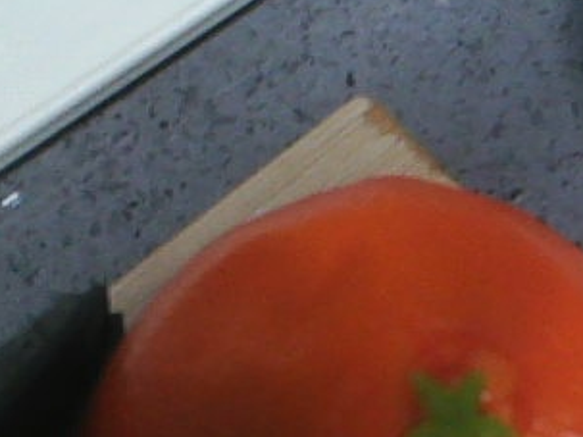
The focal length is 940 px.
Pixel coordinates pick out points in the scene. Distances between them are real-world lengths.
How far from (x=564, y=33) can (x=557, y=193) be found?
38 mm

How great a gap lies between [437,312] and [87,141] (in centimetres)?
11.8

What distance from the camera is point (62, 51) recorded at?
0.633ft

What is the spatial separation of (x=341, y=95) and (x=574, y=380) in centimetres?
11.7

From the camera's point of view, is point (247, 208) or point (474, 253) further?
point (247, 208)

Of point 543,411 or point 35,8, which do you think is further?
point 35,8

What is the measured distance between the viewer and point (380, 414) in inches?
3.25

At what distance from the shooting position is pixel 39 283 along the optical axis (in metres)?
0.180

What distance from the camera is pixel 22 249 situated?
7.19 inches

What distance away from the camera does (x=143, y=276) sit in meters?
0.166

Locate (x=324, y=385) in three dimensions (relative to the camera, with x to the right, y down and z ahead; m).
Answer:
(0.003, 0.015, 0.085)

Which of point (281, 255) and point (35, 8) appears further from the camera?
point (35, 8)

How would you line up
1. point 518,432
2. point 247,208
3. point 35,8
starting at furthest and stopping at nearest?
point 35,8 → point 247,208 → point 518,432

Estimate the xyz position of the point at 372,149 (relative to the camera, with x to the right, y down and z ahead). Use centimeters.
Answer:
(1.5, -1.3, 17.4)

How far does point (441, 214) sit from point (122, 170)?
0.101 m

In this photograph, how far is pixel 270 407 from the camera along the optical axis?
0.281 feet

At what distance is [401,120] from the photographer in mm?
190

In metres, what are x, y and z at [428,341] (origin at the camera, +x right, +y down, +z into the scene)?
(0.012, 0.011, 0.086)

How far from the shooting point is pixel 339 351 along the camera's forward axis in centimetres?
8.7

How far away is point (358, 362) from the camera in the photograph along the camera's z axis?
0.085 meters

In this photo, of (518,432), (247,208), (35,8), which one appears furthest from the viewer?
(35,8)

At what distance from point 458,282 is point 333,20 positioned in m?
0.120
